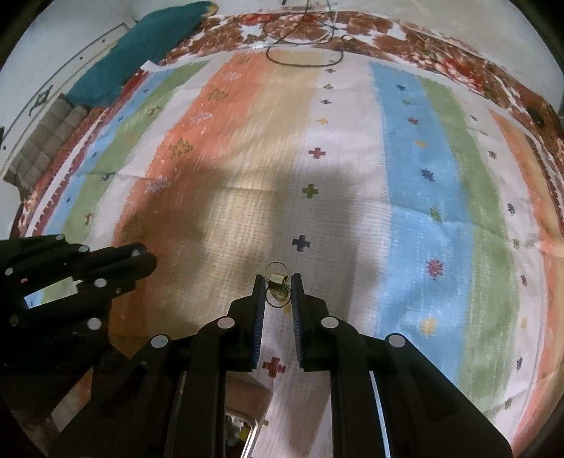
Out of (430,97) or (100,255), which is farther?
(430,97)

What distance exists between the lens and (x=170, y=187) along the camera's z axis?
0.787ft

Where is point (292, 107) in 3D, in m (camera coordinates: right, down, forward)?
(0.017, -0.180, 0.281)

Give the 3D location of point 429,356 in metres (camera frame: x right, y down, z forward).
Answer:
(0.137, 0.116, 0.140)

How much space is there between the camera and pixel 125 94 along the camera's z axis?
39.8cm

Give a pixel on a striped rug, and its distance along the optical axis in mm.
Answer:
(416, 197), 204 mm

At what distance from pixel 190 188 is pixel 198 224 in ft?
0.17

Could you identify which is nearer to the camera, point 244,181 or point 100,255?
point 100,255

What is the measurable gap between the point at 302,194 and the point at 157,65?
2.233 ft

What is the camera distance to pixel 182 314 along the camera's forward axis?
0.18 meters

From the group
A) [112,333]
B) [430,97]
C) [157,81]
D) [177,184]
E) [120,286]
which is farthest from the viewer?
[157,81]

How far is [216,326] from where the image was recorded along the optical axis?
75 mm

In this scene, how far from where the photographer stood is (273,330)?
0.559 ft

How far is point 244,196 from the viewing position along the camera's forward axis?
22.5 centimetres

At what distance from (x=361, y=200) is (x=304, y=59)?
1.196 feet

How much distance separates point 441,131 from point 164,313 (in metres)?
0.45

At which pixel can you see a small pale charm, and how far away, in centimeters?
(277, 287), 12.0 centimeters

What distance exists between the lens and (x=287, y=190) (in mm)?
223

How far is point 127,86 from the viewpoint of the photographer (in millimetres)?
405
